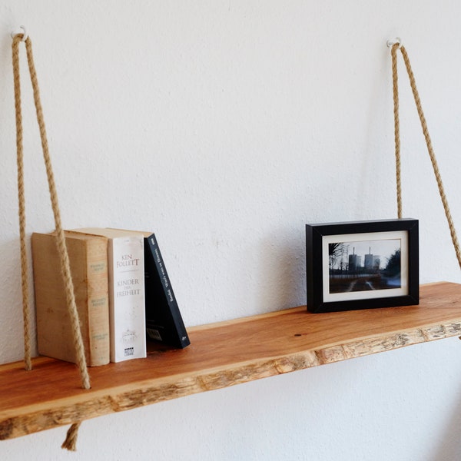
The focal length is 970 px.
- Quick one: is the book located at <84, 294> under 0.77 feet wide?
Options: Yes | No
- Yes
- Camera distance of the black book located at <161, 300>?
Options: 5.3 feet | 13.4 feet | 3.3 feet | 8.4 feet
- 5.3 feet
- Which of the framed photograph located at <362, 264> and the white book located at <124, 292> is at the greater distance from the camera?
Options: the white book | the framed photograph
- the framed photograph
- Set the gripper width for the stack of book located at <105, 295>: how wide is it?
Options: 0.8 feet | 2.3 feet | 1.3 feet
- 0.8 feet
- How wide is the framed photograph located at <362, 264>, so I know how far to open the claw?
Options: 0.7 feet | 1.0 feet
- 0.7 feet
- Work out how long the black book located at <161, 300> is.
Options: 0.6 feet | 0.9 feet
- 0.6 feet
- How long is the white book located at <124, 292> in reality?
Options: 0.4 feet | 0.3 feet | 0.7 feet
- 0.7 feet
